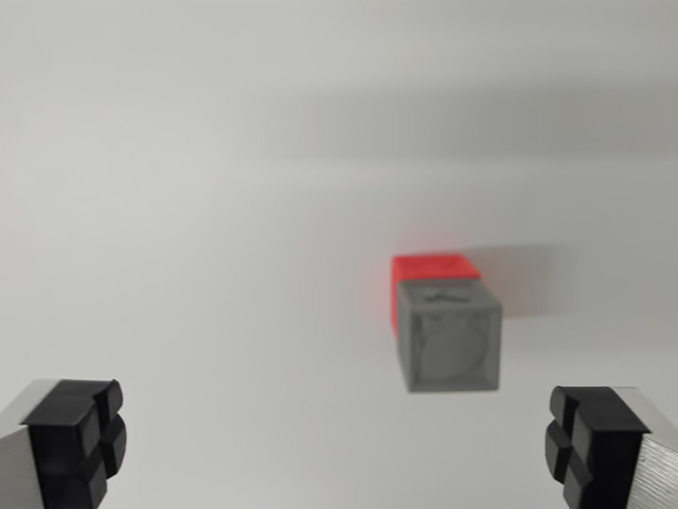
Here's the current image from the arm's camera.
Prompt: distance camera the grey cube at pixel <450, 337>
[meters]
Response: about 0.312 m

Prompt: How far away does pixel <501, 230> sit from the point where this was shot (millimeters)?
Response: about 403 mm

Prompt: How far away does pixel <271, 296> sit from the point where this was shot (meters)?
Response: about 0.411 m

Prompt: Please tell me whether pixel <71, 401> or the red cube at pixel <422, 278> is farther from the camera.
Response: the red cube at pixel <422, 278>

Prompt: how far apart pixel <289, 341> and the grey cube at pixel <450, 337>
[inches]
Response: about 6.0 in

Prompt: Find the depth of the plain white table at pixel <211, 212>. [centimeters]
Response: about 39.4 cm

